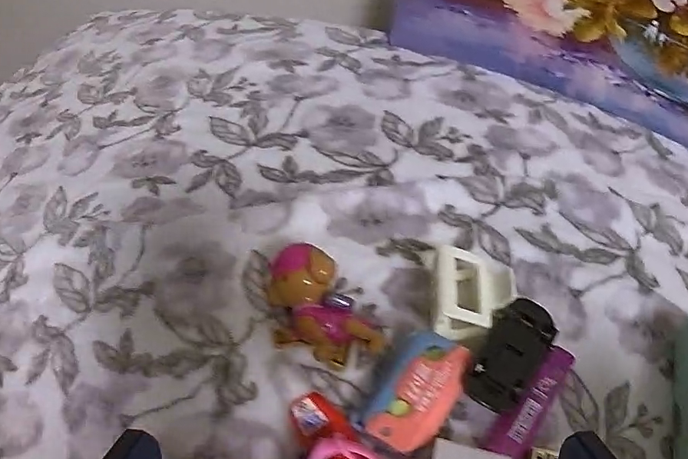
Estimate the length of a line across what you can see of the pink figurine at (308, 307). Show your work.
Physical size ≈ 7.4 cm
Edge pixels: (275, 257), (345, 364)
Size in the image = √((345 - 275)² + (364 - 257)²) = 128 px
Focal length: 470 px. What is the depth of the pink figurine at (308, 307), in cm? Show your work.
Distance from the camera = focal length × physical size / size in the image = 470 × 7.4 / 128 = 27.2 cm
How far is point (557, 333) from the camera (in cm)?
28.4
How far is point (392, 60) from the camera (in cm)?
45.0
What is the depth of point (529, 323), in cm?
26.8
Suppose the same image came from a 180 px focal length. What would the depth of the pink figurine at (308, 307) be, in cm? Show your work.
Distance from the camera = focal length × physical size / size in the image = 180 × 7.4 / 128 = 10.4 cm
